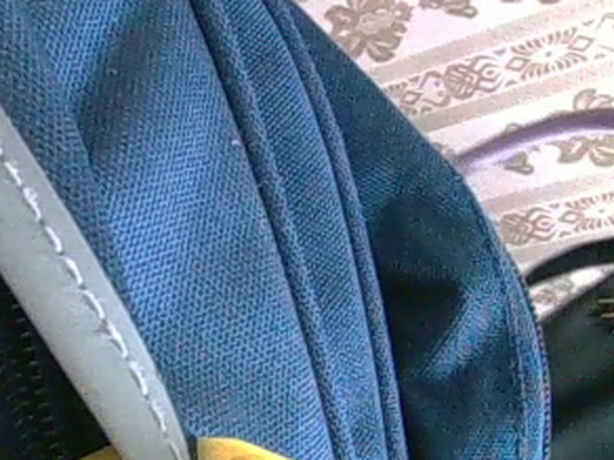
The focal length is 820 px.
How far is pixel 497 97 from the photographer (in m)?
0.688

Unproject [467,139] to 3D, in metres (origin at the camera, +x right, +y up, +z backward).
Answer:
(0.131, 0.077, -0.711)

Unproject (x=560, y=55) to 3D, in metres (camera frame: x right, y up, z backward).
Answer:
(0.192, 0.135, -0.661)

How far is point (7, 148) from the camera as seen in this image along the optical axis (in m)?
0.072

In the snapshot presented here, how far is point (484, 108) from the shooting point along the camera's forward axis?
0.694 meters

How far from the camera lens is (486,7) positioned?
655 mm

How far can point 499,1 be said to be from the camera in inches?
25.62

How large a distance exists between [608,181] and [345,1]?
256mm

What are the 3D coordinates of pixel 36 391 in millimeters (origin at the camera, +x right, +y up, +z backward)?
(-30, -18, -89)

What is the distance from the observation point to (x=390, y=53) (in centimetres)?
69.0

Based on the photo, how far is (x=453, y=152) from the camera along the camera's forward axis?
2.360 feet

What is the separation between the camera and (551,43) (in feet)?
2.157

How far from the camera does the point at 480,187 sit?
2.394 feet
